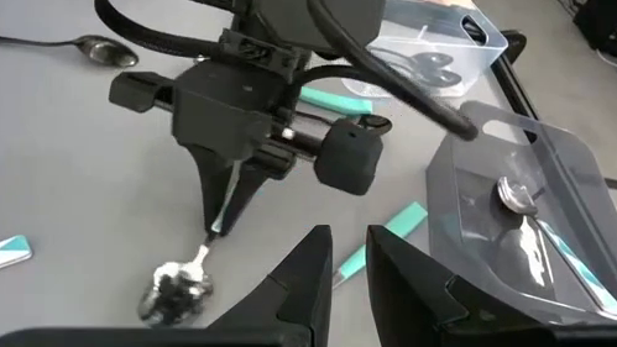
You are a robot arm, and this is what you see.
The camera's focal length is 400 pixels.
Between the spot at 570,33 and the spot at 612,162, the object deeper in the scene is the spot at 570,33.
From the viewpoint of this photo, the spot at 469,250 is 283 mm away.
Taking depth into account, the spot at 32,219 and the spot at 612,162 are 2579 mm apart.
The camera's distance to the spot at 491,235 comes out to 379 mm.
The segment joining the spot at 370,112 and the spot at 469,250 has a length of 199 mm.
